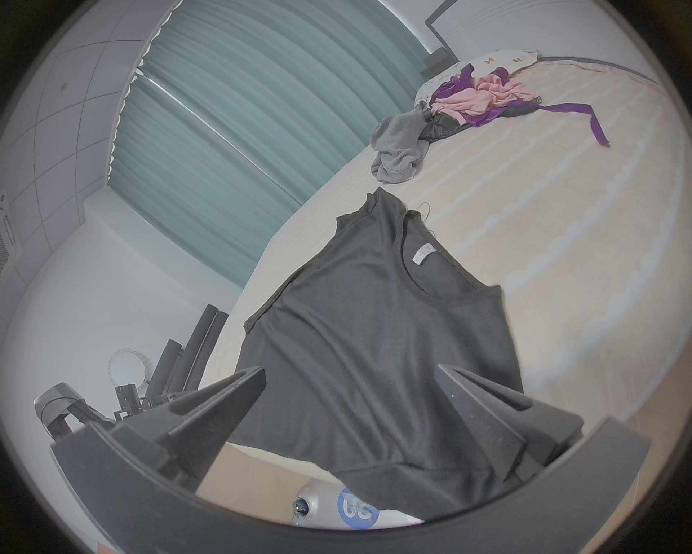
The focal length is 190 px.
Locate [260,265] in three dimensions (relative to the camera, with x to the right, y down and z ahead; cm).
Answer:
(-55.7, -7.5, 115.3)

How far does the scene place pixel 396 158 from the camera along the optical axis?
14.05 inches

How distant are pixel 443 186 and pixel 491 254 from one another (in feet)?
0.578

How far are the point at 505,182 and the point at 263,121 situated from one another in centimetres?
174.7

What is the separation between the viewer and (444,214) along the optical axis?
0.796 ft

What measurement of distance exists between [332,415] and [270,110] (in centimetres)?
184.8

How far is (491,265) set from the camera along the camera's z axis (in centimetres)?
15.6

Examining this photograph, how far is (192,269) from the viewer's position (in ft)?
6.783

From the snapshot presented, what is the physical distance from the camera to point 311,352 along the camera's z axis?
27.2 centimetres

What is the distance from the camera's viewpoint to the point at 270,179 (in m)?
1.514

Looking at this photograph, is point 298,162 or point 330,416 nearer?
point 330,416

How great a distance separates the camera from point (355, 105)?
1114 millimetres

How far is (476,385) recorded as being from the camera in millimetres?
62

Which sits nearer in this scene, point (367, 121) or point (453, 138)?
point (453, 138)

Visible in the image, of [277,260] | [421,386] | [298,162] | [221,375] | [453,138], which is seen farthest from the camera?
[298,162]

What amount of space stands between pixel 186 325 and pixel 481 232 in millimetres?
2962

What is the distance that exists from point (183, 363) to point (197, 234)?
1.511 metres

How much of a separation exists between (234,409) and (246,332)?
567mm

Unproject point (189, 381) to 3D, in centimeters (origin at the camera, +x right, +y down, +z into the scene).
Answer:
(-170.8, 113.6, 149.4)

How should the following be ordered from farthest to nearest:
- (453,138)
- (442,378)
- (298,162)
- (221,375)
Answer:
(298,162) > (221,375) > (453,138) > (442,378)

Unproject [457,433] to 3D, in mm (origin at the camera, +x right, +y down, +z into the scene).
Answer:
(80, 112, 97)

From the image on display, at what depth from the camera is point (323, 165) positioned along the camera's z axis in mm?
1452

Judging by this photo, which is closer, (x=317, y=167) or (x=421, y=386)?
(x=421, y=386)
